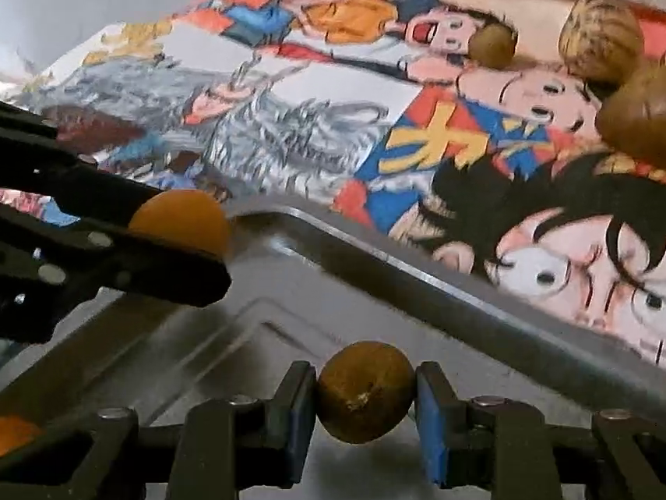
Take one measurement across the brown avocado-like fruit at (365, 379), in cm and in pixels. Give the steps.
Physical size: about 2.5 cm
Edge pixels: (365, 342), (365, 442)
Size in pixels = 442 - 342 = 100 px
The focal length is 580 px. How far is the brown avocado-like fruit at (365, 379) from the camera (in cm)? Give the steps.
Distance from the camera = focal length * physical size / size in pixels = 580 * 2.5 / 100 = 14.5 cm
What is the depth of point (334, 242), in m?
0.228
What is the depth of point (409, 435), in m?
0.176
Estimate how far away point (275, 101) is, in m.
0.320
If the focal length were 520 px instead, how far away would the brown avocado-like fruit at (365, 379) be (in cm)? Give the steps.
Distance from the camera = focal length * physical size / size in pixels = 520 * 2.5 / 100 = 13.0 cm
